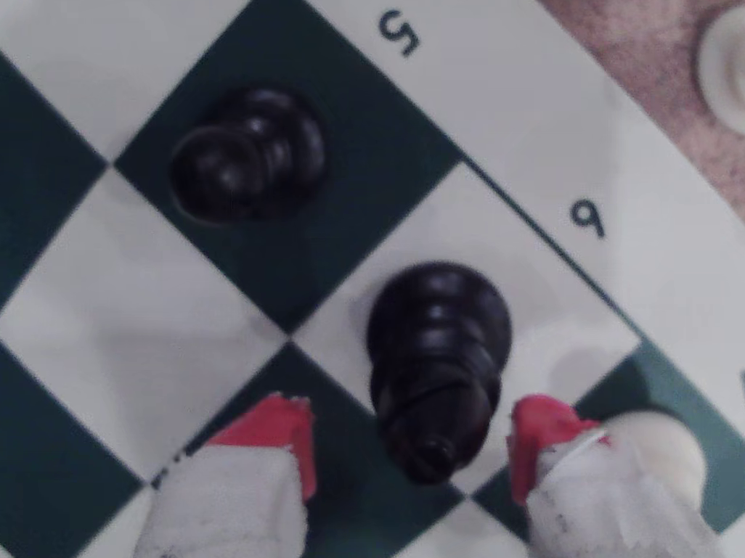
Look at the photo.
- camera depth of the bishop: 4.2 inches.
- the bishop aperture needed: 0.7 inches.
